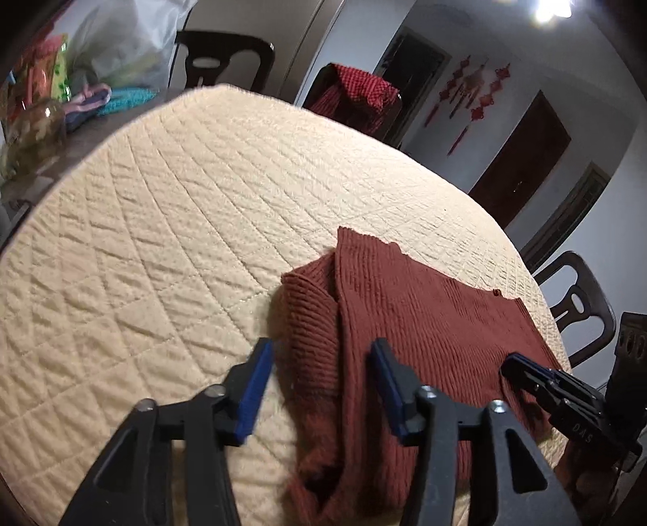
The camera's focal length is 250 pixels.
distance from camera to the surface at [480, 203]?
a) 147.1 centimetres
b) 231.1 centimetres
b

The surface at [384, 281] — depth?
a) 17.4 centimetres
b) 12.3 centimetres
a

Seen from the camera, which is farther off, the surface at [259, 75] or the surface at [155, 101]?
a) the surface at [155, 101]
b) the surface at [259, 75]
b

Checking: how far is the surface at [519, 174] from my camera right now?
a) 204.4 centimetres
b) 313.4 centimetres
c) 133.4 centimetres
a

